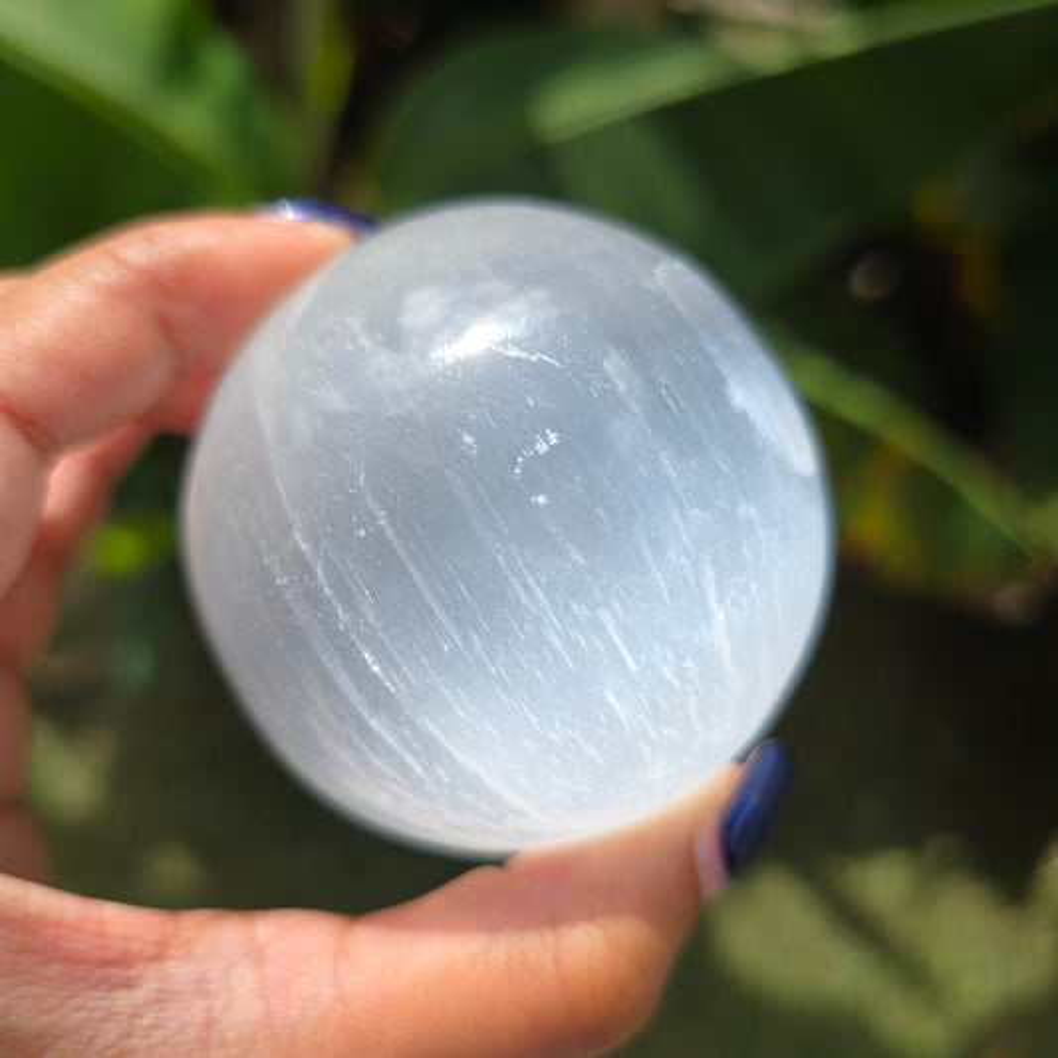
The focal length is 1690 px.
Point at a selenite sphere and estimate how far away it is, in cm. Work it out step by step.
Position in the image: (507, 530)
Edges: (495, 852), (525, 203)
Span in the image = √((525 - 495)² + (852 - 203)²) = 650 px
Actual span ≈ 6.4 cm
Distance = focal length · actual span / span in the image = 1690 · 6.4 / 650 = 16.6 cm
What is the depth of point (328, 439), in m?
0.17
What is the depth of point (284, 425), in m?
0.17
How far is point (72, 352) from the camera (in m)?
0.18
